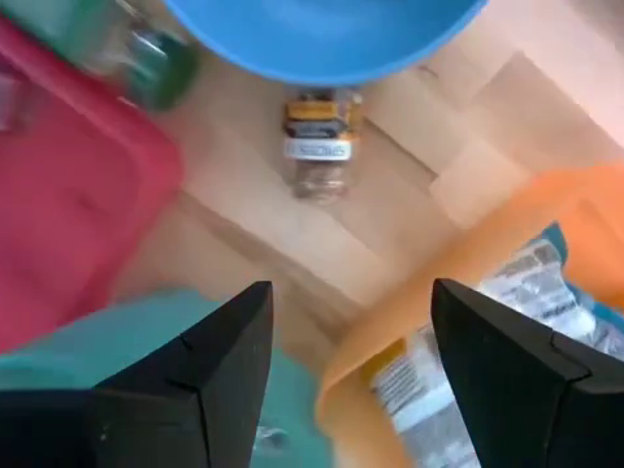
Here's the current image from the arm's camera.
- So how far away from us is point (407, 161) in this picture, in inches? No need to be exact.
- Approximately 9in
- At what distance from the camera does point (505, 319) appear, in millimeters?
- Approximately 80mm
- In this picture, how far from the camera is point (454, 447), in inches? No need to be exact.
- Approximately 8in
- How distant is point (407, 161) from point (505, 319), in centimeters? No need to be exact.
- Approximately 16cm
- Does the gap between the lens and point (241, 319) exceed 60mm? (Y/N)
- Y
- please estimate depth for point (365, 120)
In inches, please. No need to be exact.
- Approximately 9in
